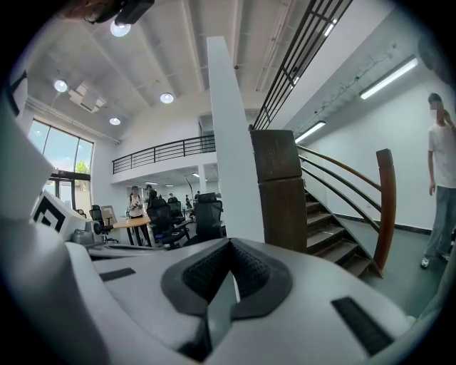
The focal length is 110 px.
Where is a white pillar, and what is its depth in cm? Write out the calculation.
Position in the image: (238, 180)
Edges: (215, 142), (250, 137)
Span in pixels = √((250 − 215)² + (142 − 137)²) = 35 px
Physical span ≈ 9.2 cm
Distance = focal length × physical span / span in pixels = 110 × 9.2 / 35 = 28.9 cm
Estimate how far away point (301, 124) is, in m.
2.160
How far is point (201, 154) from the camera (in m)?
4.191
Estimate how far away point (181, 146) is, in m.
4.324
